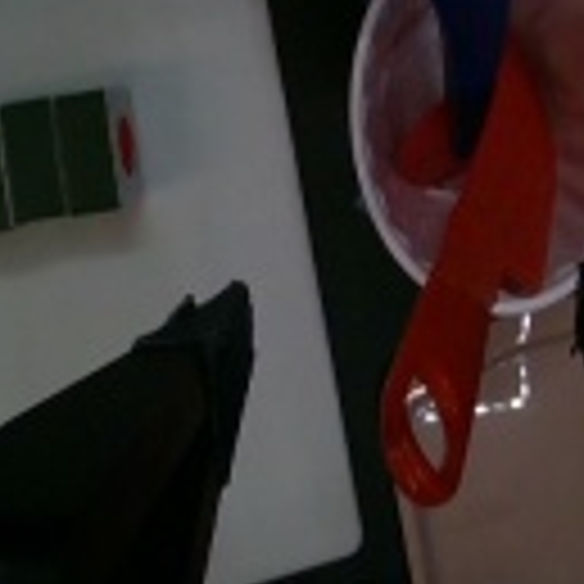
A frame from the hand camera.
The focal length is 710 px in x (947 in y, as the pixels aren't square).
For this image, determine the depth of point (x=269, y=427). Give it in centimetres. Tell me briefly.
From the lens, point (x=269, y=427) is about 36.3 cm away.

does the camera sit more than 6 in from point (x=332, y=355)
yes

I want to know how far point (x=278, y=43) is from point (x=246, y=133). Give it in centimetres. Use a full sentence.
The vector from point (x=278, y=43) to point (x=246, y=133) has a length of 3.6 cm.

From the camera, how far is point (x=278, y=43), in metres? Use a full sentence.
Seen from the camera, point (x=278, y=43) lies at a depth of 0.336 m.

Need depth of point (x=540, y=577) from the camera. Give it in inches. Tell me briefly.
Point (x=540, y=577) has a depth from the camera of 14.4 in.

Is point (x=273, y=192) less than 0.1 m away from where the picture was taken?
no

